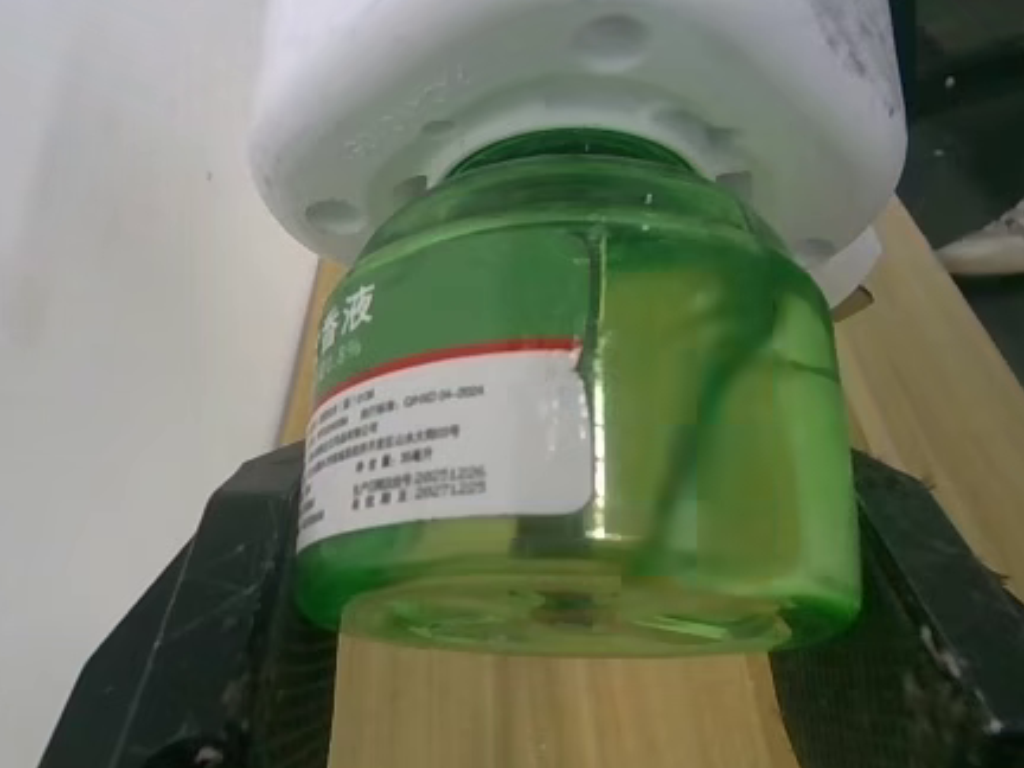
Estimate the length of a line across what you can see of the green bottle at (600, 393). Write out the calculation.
Actual span ≈ 3.9 cm
Edge pixels: (318, 393), (840, 393)
Span in the image = 840 − 318 = 522 px
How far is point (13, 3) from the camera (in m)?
0.316
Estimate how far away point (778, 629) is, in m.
0.068
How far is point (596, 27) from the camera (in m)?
0.068
